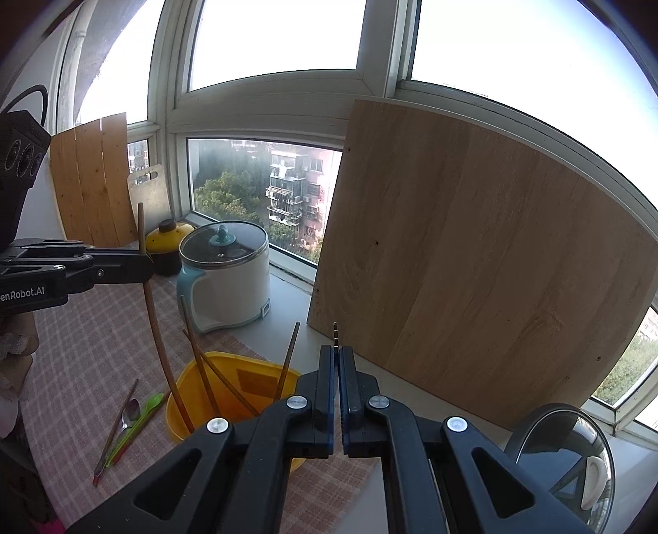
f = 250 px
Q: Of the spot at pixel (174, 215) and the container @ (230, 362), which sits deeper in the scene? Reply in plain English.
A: In terms of distance to the camera, between the spot at pixel (174, 215) and the container @ (230, 362) the larger belongs to the spot at pixel (174, 215).
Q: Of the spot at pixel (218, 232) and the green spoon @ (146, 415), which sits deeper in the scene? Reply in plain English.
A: In terms of distance to the camera, between the spot at pixel (218, 232) and the green spoon @ (146, 415) the larger belongs to the spot at pixel (218, 232).
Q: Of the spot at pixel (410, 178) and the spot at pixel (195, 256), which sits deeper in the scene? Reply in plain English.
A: In terms of distance to the camera, between the spot at pixel (410, 178) and the spot at pixel (195, 256) the larger belongs to the spot at pixel (195, 256).
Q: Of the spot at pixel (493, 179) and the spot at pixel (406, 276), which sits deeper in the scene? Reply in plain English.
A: In terms of distance to the camera, between the spot at pixel (493, 179) and the spot at pixel (406, 276) the larger belongs to the spot at pixel (406, 276).
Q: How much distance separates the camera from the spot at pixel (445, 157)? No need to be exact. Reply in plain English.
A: The spot at pixel (445, 157) sits 11 inches from the camera.
